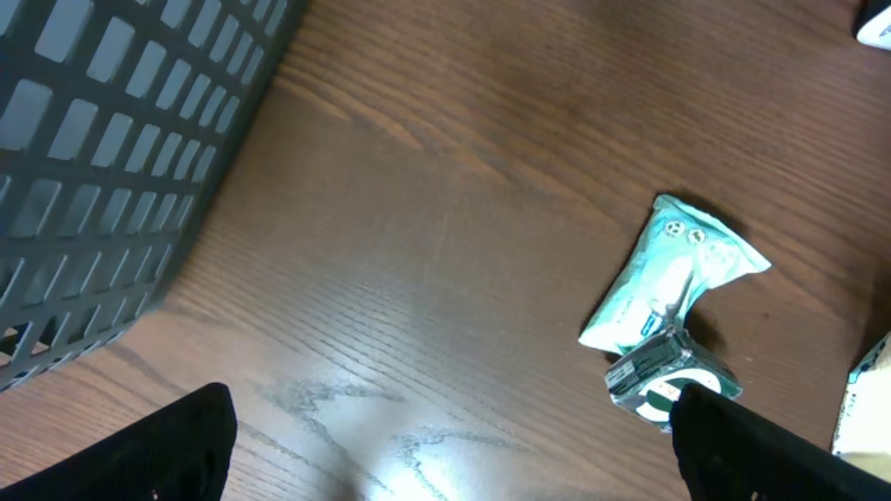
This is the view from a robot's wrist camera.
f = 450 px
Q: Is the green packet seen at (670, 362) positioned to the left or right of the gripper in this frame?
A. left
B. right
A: B
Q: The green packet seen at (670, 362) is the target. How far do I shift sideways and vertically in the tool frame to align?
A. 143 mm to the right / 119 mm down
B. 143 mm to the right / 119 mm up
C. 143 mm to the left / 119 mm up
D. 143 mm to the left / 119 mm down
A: A
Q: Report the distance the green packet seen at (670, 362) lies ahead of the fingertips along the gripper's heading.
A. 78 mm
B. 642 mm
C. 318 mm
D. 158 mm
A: D
